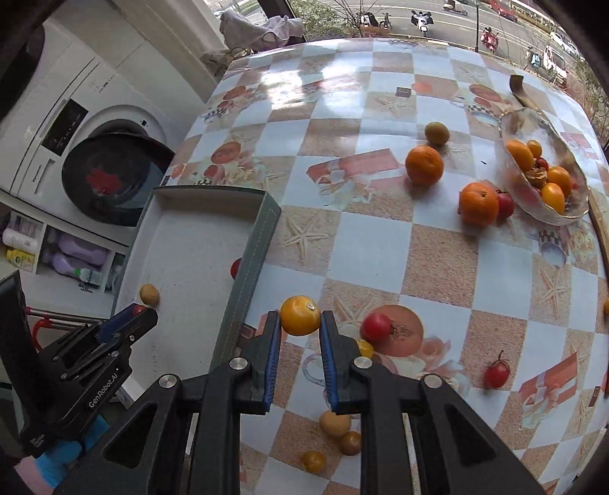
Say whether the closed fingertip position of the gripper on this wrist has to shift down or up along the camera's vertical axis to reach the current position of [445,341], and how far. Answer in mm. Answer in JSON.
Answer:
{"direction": "down", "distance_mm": 29}

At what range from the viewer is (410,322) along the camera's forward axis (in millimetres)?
168

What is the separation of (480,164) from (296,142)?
8.38 inches

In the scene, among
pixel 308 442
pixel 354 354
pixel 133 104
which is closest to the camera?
pixel 354 354

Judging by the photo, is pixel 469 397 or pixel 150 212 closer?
pixel 469 397

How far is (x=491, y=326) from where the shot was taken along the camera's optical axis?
0.459 ft

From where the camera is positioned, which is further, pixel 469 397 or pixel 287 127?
pixel 287 127

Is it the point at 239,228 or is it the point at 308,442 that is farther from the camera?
the point at 239,228

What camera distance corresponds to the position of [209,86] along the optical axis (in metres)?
0.816

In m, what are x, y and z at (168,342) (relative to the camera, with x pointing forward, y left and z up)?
(0.241, 0.159, -0.100)

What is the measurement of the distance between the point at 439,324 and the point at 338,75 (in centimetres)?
35.7

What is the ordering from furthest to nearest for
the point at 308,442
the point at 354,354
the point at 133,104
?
the point at 133,104, the point at 308,442, the point at 354,354

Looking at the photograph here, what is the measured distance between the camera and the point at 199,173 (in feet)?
1.006

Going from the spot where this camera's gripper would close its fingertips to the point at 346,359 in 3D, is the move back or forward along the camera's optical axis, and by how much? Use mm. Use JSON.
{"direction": "back", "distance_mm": 51}

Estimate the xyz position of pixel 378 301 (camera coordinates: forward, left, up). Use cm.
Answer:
(18.2, -6.5, -3.4)

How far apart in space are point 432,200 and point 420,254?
0.176 feet

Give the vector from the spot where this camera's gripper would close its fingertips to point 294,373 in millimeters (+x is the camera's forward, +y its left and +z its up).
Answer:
(61, 5, -63)

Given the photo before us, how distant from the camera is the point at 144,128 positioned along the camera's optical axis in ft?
2.374

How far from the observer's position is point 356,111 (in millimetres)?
240

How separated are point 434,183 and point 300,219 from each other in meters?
0.133

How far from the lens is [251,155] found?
277 mm

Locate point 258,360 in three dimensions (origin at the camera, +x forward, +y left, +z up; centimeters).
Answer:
(7.8, 1.5, -3.6)

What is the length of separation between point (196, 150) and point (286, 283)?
0.923 ft

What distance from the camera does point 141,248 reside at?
0.928 feet

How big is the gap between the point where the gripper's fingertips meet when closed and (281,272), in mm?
95

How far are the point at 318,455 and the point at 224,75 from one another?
0.660 m

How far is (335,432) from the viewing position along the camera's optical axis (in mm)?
145
